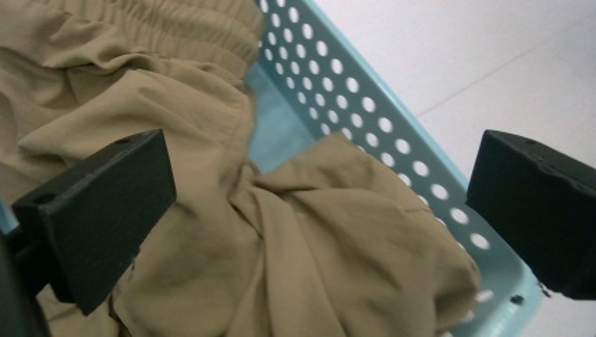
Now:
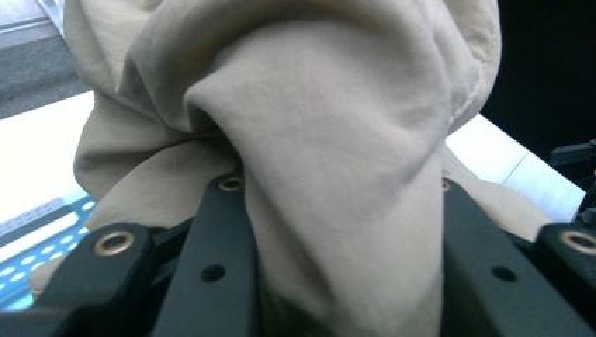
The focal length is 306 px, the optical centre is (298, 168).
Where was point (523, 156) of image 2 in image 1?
out of view
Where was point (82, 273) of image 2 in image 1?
on the gripper
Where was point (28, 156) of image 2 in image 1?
out of view
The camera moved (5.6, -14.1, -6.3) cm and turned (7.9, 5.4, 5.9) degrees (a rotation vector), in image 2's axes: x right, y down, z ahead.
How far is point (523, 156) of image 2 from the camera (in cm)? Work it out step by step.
Same point in image 1: out of view, so can't triangulate
Depth ≈ 53.3 cm
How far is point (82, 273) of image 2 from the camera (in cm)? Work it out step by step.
Same point in image 1: it moves with the camera, so can't triangulate
Depth ≈ 5.7 cm
